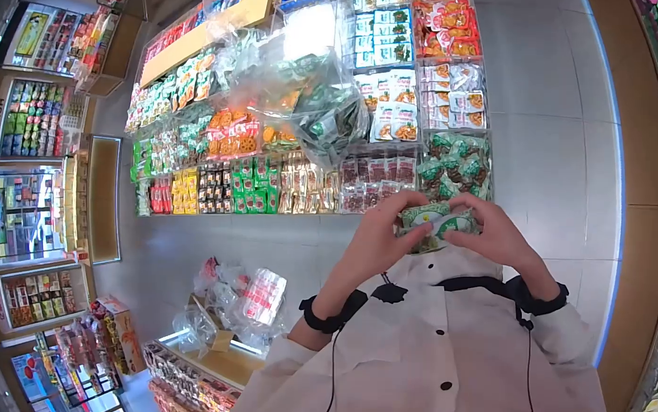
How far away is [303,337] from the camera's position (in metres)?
0.409

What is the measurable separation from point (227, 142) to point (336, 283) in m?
0.836

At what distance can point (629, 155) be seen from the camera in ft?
2.809

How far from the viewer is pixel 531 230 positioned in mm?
1233

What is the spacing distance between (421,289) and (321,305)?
167 millimetres

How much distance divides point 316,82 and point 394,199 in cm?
51.1

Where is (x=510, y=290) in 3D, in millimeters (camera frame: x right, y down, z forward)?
(286, 134, 382)

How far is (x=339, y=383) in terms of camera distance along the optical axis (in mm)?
252

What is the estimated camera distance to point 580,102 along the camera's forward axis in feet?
3.452

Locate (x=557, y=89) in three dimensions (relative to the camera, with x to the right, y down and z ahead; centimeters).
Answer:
(120.9, -67.5, 112.0)

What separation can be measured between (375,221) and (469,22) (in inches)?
34.87

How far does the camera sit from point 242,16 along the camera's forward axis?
2.643 feet

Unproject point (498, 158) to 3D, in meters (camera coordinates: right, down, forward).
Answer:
(0.908, -0.272, 1.363)

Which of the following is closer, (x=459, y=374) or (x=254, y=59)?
(x=459, y=374)

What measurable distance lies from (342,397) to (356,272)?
177 millimetres

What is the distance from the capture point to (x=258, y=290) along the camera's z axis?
1.942 m

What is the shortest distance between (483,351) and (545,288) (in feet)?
0.456

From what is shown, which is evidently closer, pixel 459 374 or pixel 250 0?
pixel 459 374

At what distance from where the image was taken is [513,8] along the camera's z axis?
1.275 meters

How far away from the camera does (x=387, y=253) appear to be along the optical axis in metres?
0.365
